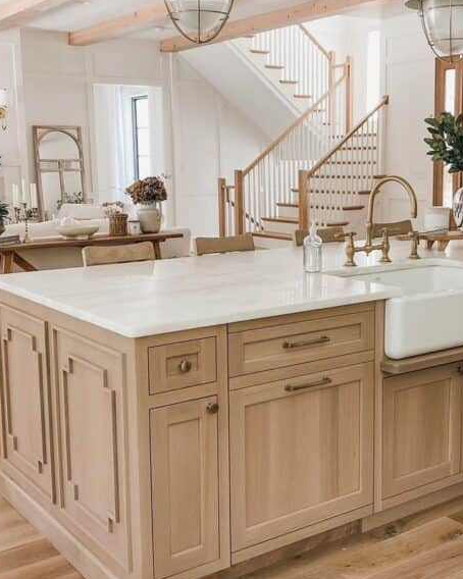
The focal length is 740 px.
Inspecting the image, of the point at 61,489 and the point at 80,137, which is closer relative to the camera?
the point at 61,489

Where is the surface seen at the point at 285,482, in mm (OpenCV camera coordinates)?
(175, 626, 2453)

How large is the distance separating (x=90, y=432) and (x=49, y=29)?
7858 mm

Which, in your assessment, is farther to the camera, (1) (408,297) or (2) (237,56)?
(2) (237,56)

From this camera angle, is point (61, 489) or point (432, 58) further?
point (432, 58)

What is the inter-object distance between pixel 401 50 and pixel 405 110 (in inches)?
26.5

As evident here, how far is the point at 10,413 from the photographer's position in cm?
296

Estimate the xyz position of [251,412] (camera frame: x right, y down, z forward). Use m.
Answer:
(0.06, 0.38, 2.34)

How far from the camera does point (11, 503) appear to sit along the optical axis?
307 centimetres

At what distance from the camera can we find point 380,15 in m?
8.37

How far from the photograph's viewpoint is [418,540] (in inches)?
108

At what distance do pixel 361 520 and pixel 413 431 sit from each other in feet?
1.22

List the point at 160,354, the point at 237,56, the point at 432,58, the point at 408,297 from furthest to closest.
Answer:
the point at 237,56 > the point at 432,58 > the point at 408,297 > the point at 160,354

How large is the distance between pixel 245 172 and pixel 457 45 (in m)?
6.11

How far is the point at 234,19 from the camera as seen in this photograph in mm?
8530

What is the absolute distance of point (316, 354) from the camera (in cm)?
244

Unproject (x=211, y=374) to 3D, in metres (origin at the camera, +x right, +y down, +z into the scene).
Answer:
(-0.06, 0.25, 2.24)

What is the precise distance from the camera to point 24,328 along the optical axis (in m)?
2.71

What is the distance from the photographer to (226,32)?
8.63 m

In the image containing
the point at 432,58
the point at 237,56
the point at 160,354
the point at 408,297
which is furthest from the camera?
the point at 237,56

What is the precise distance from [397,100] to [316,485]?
6.46 m

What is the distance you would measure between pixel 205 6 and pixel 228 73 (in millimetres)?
7887

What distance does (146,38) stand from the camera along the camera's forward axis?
390 inches
